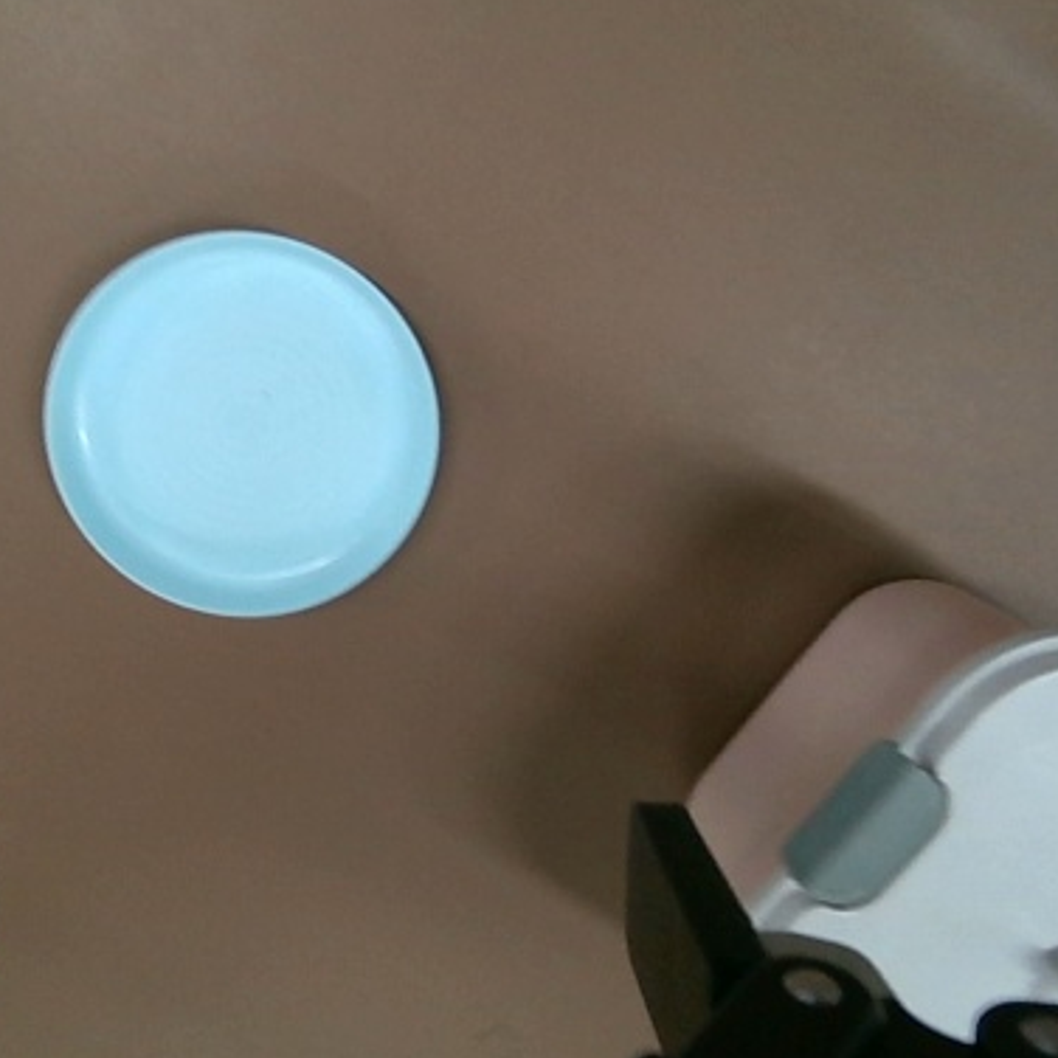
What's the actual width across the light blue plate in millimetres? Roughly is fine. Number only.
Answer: 189
